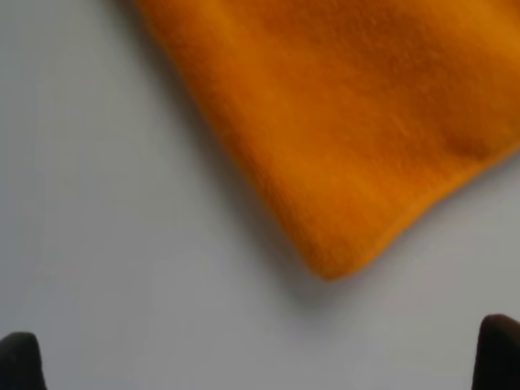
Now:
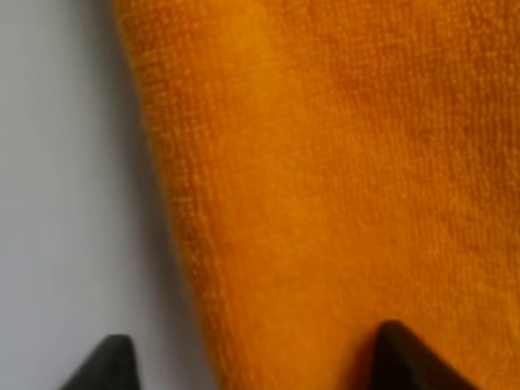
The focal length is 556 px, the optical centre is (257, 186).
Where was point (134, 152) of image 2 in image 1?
[176, 95]
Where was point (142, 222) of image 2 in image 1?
[193, 134]
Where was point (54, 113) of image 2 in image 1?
[129, 87]
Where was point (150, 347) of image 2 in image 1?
[220, 208]
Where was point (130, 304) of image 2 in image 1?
[201, 185]
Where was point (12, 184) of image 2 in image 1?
[117, 135]
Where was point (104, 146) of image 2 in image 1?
[160, 97]
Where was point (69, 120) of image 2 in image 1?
[137, 89]
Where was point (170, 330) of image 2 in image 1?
[228, 194]
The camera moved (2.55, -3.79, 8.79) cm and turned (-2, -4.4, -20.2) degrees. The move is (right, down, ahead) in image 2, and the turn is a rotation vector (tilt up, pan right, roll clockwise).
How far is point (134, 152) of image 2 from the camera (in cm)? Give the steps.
Same point in image 1: (176, 95)
Lens distortion: small
Corrected for the turn = (176, 95) rotated by (2, 4.4, 20.2) degrees = (258, 61)
Shift in x = 258 - 134 = 124 px
Pixels from centre = 258 - 257 = 1 px
Depth = (focal length * move right - pixels from centre * move ahead) / shift = (556 * 2.55 - 1 * 8.79) / 124 = (1417.8 - 8.79) / 124 = 1409.01 / 124 = 11.4 cm
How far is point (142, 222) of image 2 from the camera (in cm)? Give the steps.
Same point in image 1: (193, 134)
Lens distortion: small
Corrected for the turn = (193, 134) rotated by (2, 4.4, 20.2) degrees = (260, 104)
Shift in x = 260 - 142 = 118 px
Pixels from centre = 260 - 257 = 3 px
Depth = (focal length * move right - pixels from centre * move ahead) / shift = (556 * 2.55 - 3 * 8.79) / 118 = (1417.8 - 26.37) / 118 = 1391.43 / 118 = 11.8 cm
